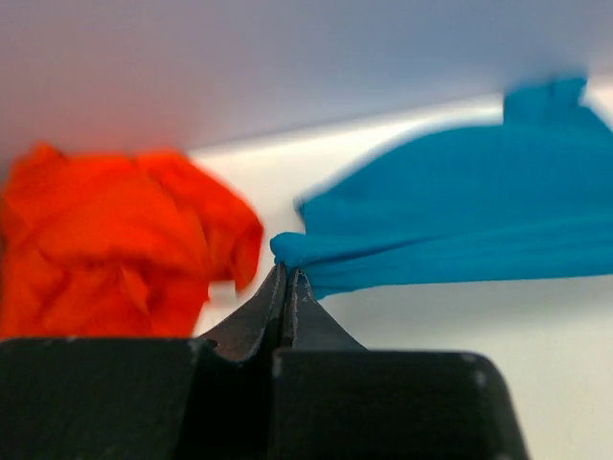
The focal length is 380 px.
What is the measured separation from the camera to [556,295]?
1.455 ft

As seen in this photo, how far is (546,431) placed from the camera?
387 millimetres

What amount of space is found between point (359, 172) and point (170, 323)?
276 mm

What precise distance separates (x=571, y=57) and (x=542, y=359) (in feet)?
1.359

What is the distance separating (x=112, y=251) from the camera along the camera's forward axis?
34.6 cm

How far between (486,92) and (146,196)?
1.562 ft

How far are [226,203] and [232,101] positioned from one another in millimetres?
110

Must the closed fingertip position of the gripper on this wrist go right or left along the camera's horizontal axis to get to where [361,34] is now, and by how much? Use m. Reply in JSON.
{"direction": "right", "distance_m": 0.061}

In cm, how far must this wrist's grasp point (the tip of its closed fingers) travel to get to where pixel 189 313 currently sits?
26.5

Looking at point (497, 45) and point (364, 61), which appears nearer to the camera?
point (364, 61)

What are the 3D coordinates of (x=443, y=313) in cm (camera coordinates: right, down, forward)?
(15.6, 9.1, 41.9)

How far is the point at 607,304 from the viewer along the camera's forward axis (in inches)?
17.66

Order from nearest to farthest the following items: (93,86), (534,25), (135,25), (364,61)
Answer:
(135,25), (93,86), (364,61), (534,25)

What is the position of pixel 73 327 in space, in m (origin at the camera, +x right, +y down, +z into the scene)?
(-0.216, 0.088, 0.346)

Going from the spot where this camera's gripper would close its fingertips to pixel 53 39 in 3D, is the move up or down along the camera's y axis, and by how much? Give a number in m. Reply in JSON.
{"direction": "up", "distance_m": 0.161}

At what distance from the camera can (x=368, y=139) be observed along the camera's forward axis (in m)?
0.492

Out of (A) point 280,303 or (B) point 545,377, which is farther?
(B) point 545,377

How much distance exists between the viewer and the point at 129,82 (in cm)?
33.3

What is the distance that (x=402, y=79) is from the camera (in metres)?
0.447

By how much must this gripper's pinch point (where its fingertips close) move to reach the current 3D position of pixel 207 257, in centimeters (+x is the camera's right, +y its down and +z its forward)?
(-8.8, 0.6, 21.3)

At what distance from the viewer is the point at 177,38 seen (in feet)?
1.009

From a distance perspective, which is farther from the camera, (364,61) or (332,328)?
(364,61)

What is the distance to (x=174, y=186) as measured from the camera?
42.3 centimetres

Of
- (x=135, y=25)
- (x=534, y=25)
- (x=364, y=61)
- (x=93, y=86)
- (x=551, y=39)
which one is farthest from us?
(x=551, y=39)

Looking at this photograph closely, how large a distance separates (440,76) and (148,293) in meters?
0.420

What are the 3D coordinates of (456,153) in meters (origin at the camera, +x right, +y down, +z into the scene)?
(0.198, -0.103, 0.489)

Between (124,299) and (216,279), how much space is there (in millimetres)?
89
